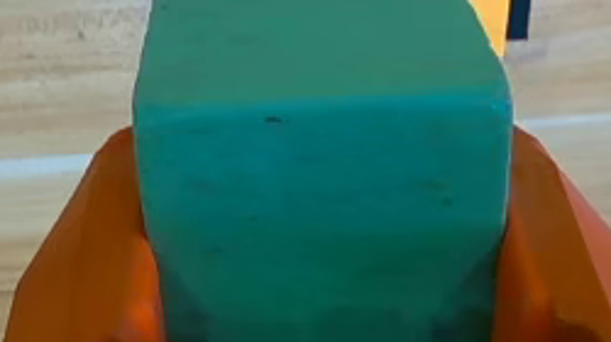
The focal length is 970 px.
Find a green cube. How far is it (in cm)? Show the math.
Pixel: (323, 101)
Edges: (140, 181), (508, 159)
Apparent size = sqrt((508 - 140)^2 + (181 - 159)^2) = 369 px
Actual size ≈ 4.2 cm
Distance = focal length * actual size / apparent size = 970 * 4.2 / 369 = 11.0 cm
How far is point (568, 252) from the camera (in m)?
0.108
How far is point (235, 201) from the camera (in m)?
0.111
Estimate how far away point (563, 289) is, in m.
0.103
